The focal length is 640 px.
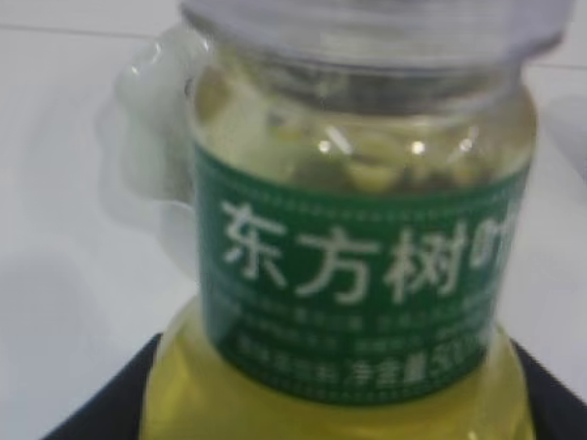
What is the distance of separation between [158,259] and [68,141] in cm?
10.8

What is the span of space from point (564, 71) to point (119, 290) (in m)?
0.411

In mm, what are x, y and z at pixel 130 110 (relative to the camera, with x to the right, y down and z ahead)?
(-91, -62, 364)

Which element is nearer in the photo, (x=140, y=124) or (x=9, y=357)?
(x=9, y=357)

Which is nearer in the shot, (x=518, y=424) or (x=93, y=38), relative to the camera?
(x=518, y=424)

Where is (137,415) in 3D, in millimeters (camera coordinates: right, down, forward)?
(-22, 28, 92)

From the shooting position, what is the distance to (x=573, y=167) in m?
0.466

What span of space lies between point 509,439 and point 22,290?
302mm

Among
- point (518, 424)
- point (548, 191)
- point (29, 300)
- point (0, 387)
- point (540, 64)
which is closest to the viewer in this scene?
point (518, 424)

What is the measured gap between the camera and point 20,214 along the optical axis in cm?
37.6

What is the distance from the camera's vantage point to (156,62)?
0.396 m

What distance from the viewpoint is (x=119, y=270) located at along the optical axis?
0.361 m

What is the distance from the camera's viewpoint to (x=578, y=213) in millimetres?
437

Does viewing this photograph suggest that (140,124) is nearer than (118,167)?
Yes

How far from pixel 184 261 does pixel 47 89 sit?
0.169 meters

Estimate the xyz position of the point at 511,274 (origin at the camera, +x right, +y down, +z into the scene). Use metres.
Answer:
(0.135, 0.034, 0.395)

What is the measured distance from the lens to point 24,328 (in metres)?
0.333

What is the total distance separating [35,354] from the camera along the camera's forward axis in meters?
0.325

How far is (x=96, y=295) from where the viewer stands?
34.9 centimetres

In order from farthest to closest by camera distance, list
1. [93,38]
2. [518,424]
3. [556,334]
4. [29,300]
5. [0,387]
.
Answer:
[93,38], [556,334], [29,300], [0,387], [518,424]

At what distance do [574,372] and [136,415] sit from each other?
0.325 m

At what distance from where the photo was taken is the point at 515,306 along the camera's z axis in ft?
1.247
